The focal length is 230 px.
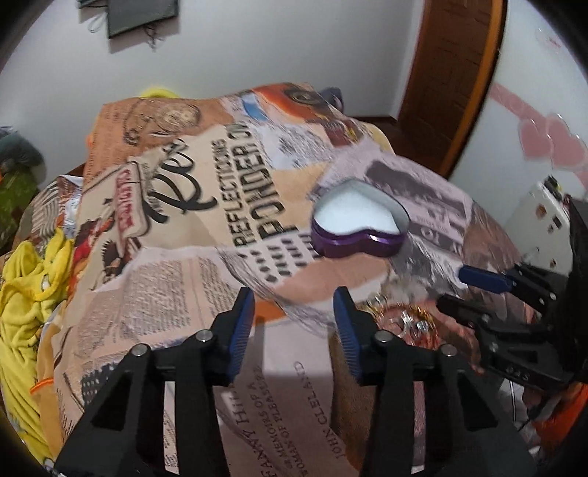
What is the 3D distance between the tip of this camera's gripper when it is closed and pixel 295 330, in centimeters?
4.1

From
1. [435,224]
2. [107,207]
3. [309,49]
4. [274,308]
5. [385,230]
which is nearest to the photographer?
[274,308]

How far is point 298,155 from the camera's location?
346 mm

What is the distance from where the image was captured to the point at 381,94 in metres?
1.67

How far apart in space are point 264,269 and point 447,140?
1993 millimetres

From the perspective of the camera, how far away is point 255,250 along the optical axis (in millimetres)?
225

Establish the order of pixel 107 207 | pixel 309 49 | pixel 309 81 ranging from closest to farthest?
pixel 107 207, pixel 309 49, pixel 309 81

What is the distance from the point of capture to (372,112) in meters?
1.82

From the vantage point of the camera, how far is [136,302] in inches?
5.48

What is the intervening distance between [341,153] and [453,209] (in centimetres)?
20.0

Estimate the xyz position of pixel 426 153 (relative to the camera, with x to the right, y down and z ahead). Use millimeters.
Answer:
(1171, -743, 1673)

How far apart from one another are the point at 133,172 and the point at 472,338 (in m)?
0.56

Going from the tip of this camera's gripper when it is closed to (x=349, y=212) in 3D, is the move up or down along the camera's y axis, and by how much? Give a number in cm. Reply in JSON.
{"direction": "up", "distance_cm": 6.0}

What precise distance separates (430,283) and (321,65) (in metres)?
1.65

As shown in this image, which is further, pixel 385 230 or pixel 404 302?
pixel 385 230

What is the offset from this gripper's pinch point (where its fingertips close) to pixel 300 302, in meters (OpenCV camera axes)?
(0.005, 0.020, 0.050)

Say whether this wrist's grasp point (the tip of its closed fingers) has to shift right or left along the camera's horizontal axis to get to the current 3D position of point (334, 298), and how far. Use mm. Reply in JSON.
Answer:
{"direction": "right", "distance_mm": 21}

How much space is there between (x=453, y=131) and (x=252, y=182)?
1.90 meters

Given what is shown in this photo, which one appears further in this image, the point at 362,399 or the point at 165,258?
the point at 165,258

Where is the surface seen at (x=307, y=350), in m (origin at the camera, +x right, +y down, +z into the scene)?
(0.009, 0.079, 0.143)

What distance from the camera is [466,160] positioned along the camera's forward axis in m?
0.93

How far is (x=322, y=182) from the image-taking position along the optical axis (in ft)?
1.00

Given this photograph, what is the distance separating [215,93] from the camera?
44.23 inches

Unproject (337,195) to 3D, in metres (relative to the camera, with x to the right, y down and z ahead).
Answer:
(0.048, -0.046, 0.245)

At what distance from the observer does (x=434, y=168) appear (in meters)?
1.53

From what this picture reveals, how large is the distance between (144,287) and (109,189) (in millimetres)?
327
